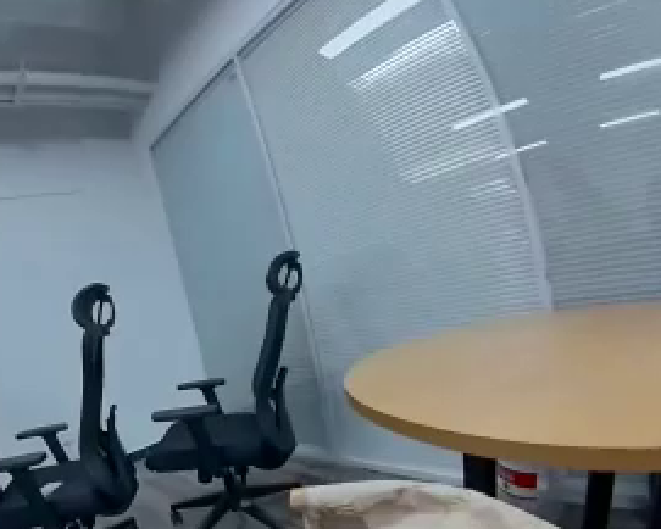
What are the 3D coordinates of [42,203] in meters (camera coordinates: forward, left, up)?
(2.067, 1.891, 0.544)

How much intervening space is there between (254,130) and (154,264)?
1217 millimetres

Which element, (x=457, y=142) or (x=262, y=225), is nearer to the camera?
(x=457, y=142)

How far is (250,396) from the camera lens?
2.230m

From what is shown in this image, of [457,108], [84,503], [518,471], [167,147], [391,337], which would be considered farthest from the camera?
[167,147]

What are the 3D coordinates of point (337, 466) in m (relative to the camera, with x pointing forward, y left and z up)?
(1.797, -0.091, -1.050)

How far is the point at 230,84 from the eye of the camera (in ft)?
6.878

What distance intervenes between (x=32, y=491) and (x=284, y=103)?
6.582ft

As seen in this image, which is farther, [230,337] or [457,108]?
[230,337]

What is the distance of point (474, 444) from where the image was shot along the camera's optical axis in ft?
1.237

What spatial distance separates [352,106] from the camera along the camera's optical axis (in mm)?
1691

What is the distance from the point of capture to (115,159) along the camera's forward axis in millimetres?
2569

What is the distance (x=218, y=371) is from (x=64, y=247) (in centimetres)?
139.9

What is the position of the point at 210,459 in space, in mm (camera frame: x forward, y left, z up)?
(1102, 388, -671)

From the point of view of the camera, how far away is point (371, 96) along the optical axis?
1635 mm

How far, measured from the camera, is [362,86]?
1.655m

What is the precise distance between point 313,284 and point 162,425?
4.880ft

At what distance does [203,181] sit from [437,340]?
6.035ft

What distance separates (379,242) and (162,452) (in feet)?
4.098

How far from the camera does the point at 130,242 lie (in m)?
2.432

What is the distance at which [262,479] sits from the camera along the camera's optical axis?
1715mm

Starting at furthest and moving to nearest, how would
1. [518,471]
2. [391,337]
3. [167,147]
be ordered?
[167,147], [391,337], [518,471]

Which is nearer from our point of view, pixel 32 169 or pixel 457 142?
pixel 457 142
